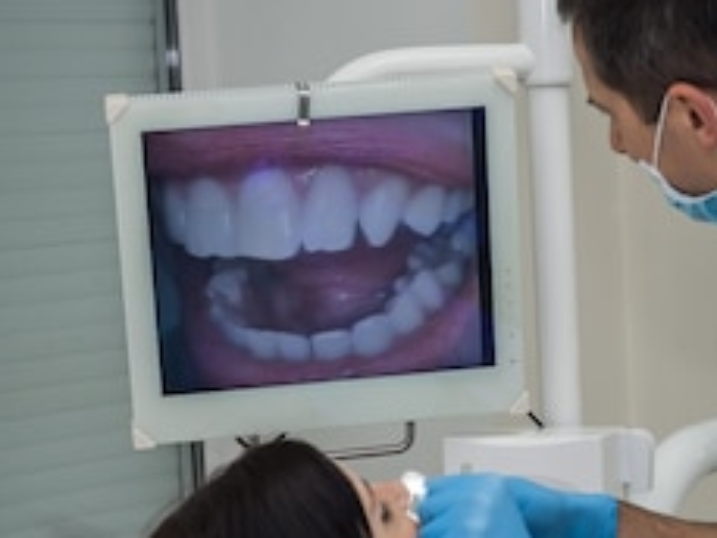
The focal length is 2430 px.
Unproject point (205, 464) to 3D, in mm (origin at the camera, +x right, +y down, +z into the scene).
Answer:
(-191, 245, 3049)

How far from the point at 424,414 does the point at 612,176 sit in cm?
105

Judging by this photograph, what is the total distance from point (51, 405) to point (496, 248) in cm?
90

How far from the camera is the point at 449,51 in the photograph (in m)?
2.24

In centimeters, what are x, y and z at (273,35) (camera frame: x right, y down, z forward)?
(-10, -29, 301)

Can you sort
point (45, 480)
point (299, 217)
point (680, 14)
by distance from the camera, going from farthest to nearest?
point (45, 480) → point (299, 217) → point (680, 14)

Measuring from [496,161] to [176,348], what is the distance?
1.05ft

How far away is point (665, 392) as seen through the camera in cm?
313

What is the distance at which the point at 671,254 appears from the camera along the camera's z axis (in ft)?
10.2

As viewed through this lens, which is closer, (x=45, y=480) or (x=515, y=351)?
(x=515, y=351)

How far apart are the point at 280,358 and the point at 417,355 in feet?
0.40

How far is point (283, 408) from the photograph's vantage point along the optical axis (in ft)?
6.88

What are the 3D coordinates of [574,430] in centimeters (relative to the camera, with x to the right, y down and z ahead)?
(20, 15, 222)

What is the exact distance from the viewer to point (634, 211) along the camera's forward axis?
3131 millimetres

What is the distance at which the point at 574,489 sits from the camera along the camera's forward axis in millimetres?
2137

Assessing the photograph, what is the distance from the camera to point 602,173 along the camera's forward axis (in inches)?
122

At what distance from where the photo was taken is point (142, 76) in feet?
9.96

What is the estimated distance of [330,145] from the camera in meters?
2.08

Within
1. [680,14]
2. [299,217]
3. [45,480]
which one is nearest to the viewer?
[680,14]

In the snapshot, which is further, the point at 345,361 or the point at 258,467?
the point at 345,361

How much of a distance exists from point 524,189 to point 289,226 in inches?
34.2

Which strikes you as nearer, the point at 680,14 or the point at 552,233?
the point at 680,14

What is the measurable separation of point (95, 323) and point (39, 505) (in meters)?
0.23
